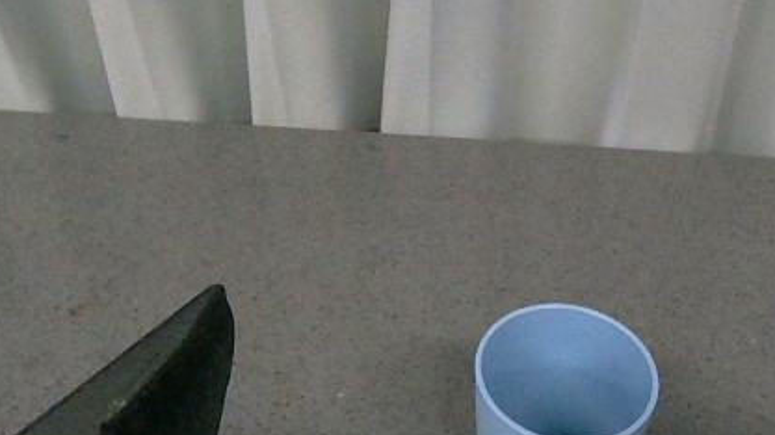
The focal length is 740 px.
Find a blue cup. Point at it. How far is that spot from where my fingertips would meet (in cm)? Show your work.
Where the fingertips would meet: pixel (528, 312), depth ≈ 10.2 cm
Blue cup: pixel (565, 376), depth ≈ 37.3 cm
Forward = object depth - fingertip depth = 37.3 - 10.2 = 27.1 cm
Right of the fingertips ≈ 4.2 cm
Down from the fingertips ≈ 9.0 cm
Total distance = sqrt(forward^2 + right^2 + down^2) = sqrt(27.1^2 + 4.2^2 + 9.0^2) = 28.9 cm
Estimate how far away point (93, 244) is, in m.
0.55
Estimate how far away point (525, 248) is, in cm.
55.8
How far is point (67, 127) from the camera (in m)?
0.69
